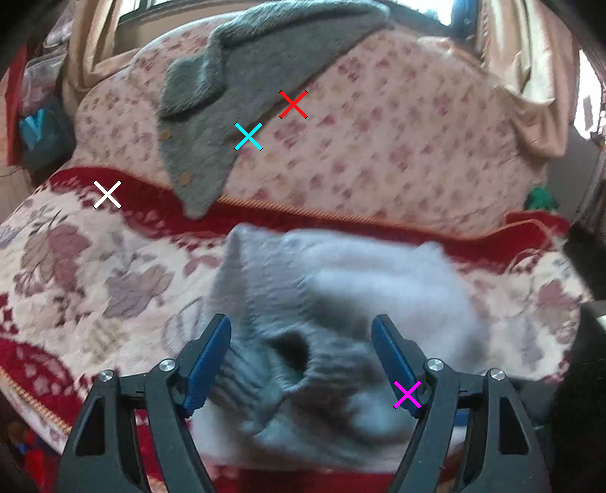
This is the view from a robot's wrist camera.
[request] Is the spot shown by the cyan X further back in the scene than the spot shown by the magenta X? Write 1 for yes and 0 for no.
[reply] 1
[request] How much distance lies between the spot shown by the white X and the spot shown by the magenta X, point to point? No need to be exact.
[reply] ~22 inches
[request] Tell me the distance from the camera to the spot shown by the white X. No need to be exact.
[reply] Estimated at 14 inches.
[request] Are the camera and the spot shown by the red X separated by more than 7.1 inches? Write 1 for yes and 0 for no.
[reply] 1
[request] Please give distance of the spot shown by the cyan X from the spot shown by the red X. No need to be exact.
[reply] 5 inches or so.
